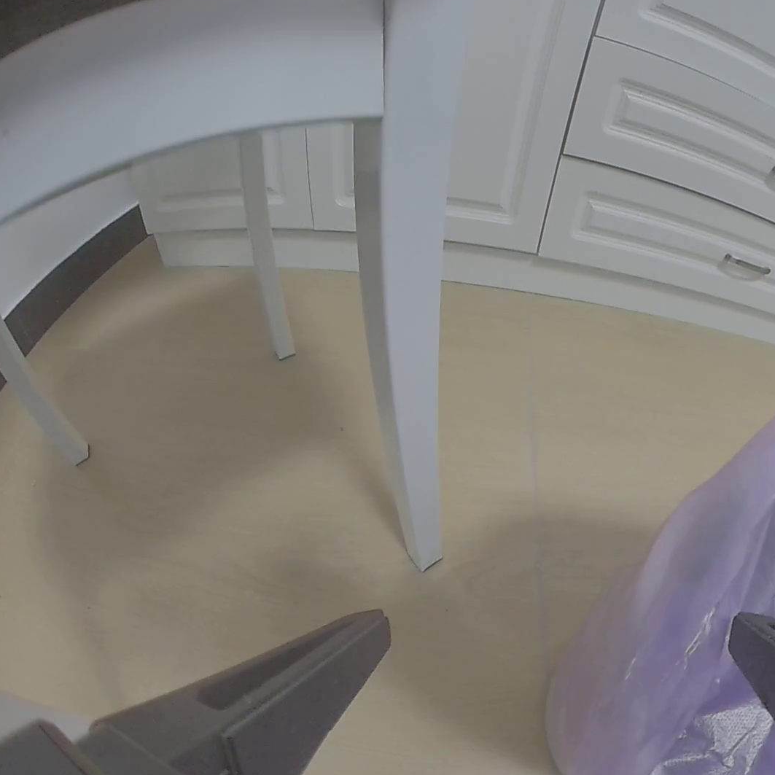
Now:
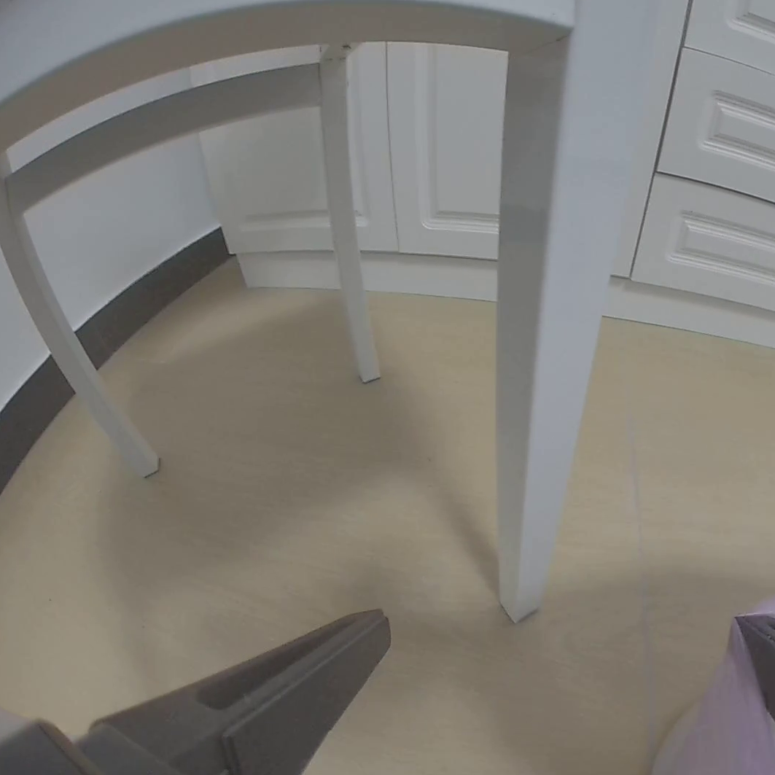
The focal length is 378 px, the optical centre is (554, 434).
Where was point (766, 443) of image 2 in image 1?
[659, 408]
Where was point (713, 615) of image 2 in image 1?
[601, 559]
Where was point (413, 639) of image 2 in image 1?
[332, 591]
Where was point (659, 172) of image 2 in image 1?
[565, 154]
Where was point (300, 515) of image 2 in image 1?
[224, 487]
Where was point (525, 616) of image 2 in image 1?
[430, 565]
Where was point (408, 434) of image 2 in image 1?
[322, 406]
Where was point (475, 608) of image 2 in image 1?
[386, 560]
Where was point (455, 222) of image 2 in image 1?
hidden
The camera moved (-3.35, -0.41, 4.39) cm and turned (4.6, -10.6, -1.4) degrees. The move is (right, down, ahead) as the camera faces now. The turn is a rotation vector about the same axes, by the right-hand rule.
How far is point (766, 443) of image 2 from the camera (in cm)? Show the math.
Same point in image 1: (659, 408)
Lens distortion: too large to triangulate
Depth by eye ≈ 48.9 cm
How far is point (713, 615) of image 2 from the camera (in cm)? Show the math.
Same point in image 1: (601, 559)
Lens distortion: too large to triangulate
Depth by eye ≈ 31.8 cm
